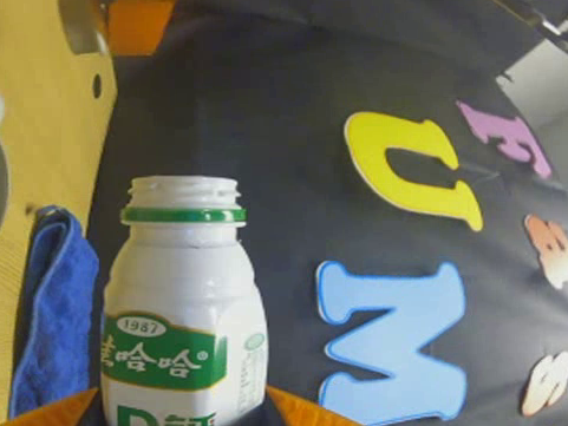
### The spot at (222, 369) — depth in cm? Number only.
9.7

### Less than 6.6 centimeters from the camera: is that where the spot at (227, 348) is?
no

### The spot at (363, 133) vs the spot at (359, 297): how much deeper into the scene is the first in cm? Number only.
9.9

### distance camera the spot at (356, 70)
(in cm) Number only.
67.2

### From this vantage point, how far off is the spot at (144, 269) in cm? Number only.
9.6

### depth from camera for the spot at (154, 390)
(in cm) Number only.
8.9

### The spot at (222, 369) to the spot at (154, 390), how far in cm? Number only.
2.2

